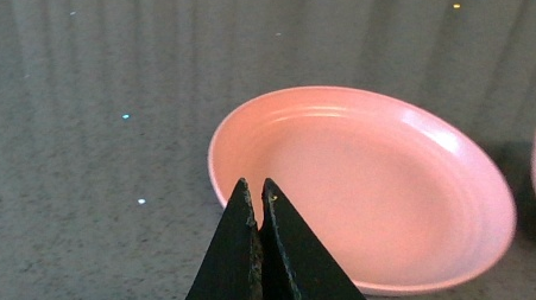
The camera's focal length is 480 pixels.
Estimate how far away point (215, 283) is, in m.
0.068
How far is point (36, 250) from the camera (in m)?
0.294
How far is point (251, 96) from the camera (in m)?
0.452
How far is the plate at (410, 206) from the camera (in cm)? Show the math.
True span ≈ 19.5 cm
Edge pixels: (241, 105), (495, 262)
Apparent span = √((495 - 241)² + (262 - 105)²) = 299 px
Distance from the camera = focal length × true span / apparent span = 480 × 19.5 / 299 = 31.3 cm
